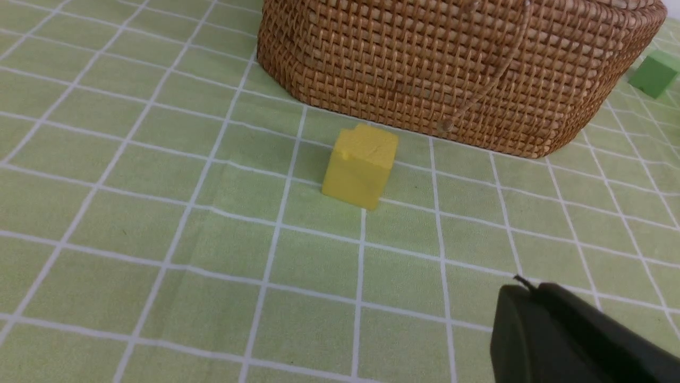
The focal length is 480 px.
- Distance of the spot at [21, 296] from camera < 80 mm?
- No
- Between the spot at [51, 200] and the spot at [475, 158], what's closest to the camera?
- The spot at [51, 200]
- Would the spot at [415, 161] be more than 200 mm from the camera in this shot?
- Yes
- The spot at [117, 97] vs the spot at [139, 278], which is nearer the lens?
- The spot at [139, 278]
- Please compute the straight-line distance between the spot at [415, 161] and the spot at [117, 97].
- 202 mm
